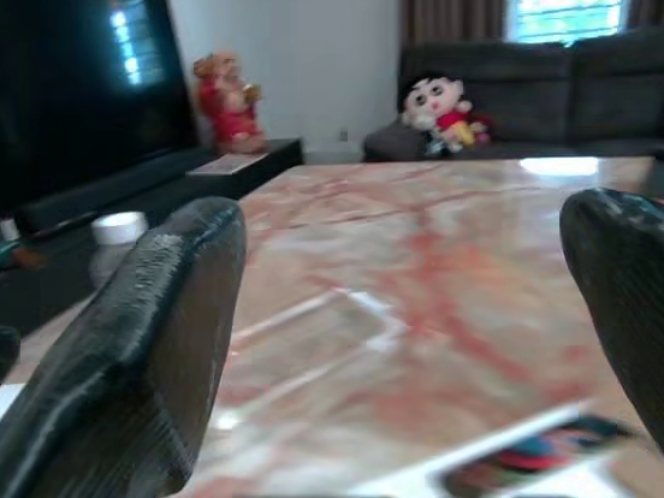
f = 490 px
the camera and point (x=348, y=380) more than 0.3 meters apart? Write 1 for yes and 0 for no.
1

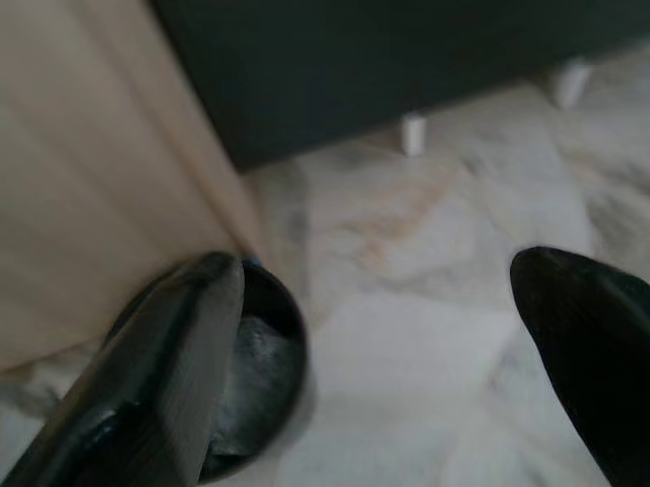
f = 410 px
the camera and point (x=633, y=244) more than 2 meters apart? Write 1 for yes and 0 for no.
0

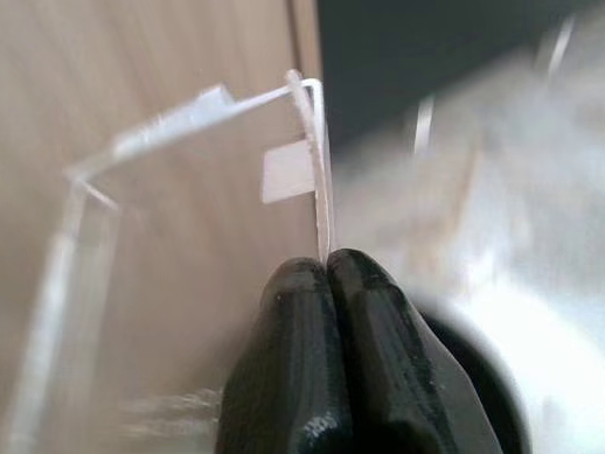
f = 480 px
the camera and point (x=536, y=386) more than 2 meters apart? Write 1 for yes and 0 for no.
0

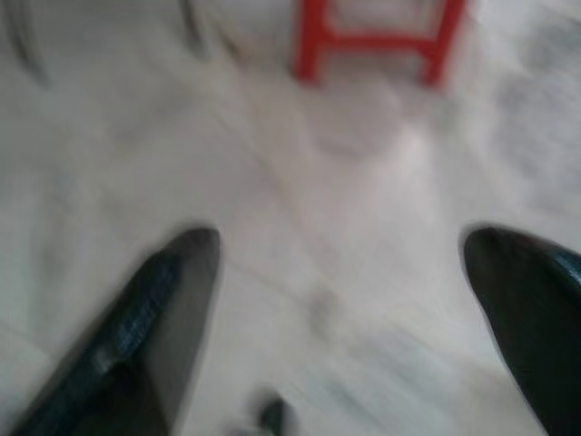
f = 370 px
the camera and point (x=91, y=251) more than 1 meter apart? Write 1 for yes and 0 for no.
0

